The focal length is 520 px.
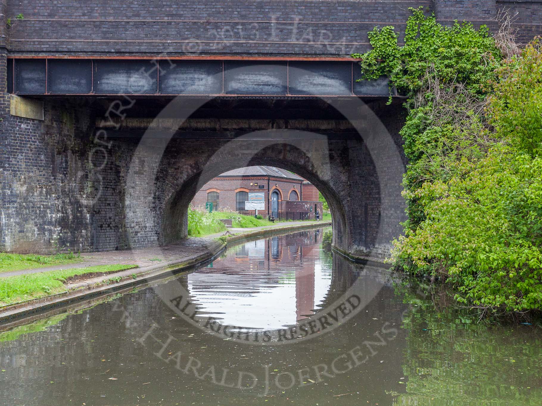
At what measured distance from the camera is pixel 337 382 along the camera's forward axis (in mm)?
5232

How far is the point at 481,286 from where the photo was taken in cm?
793

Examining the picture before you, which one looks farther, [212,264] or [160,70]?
[212,264]

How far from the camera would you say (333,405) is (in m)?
4.63

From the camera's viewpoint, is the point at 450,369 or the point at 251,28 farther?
the point at 251,28

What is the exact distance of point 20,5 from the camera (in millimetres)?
14328

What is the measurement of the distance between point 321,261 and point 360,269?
89.0 inches

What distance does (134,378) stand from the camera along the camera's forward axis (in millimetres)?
5259

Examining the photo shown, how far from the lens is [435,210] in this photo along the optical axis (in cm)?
865

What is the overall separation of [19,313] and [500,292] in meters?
7.43

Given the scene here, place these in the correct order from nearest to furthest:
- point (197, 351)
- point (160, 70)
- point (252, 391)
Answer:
point (252, 391), point (197, 351), point (160, 70)

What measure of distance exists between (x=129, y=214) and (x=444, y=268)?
37.1 feet

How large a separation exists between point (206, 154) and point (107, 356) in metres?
13.7

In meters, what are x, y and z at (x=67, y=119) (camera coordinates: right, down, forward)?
(-6.23, -2.56, 15.94)

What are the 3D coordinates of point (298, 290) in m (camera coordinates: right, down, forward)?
(0.59, 1.87, 11.17)

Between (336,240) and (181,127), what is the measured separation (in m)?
9.52

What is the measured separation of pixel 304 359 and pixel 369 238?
12.3 meters

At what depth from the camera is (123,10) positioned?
14.4 metres

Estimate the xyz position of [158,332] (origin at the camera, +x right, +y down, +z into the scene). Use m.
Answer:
(-1.57, 1.82, 7.30)

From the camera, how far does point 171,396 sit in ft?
15.7

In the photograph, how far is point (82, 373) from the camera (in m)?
5.42

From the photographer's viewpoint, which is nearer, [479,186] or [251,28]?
[479,186]

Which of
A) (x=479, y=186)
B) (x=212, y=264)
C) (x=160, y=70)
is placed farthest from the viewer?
(x=212, y=264)
